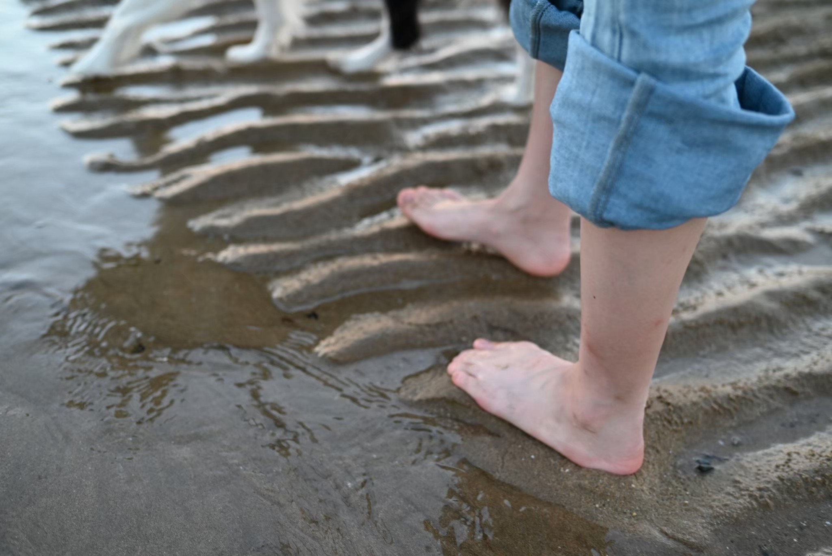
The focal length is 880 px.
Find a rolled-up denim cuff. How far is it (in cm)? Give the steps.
Location: (654, 143)
Endpoints: (554, 140), (770, 147)
Apparent size = √((770 − 554)² + (147 − 140)²) = 216 px
True size ≈ 22.0 cm
Depth = focal length × true size / apparent size = 880 × 22.0 / 216 = 89.6 cm
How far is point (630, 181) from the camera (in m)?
0.903
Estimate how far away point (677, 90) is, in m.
0.865
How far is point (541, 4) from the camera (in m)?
1.129
